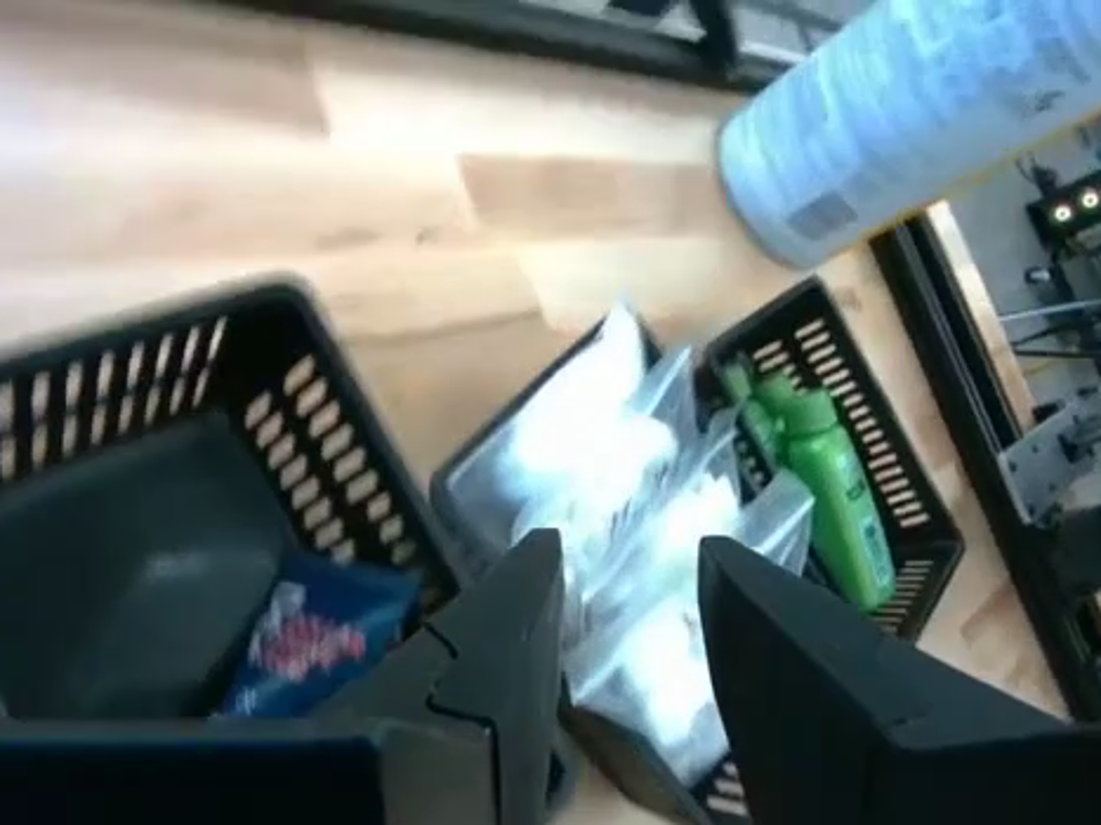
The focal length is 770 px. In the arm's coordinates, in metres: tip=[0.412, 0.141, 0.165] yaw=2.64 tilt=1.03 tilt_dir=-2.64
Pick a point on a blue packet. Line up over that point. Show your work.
Blue packet: at (338, 604)
Where the gripper would land: (279, 670)
Offset right in the image ≈ 0.012 m
Offset up in the image ≈ 0.018 m
Image right, in the arm's axes = (cos(yaw), sin(yaw)) = (cos(2.64), sin(2.64)) = (-0.877, 0.481)
Image up, in the arm's axes = (-sin(yaw), cos(yaw)) = (-0.481, -0.877)
Move = offset right · image right + offset up · image up = 0.012 · (-0.877, 0.481) + 0.018 · (-0.481, -0.877) = (-0.019, -0.010) m
New position = tip + move = (0.412, 0.141) + (-0.019, -0.010) = (0.393, 0.131) m
Distance to move = √((-0.019)² + (-0.010)²) = 0.021 m
Lined up before the move (within 0.02 m)? 0.021 ≥ 0.02, so no
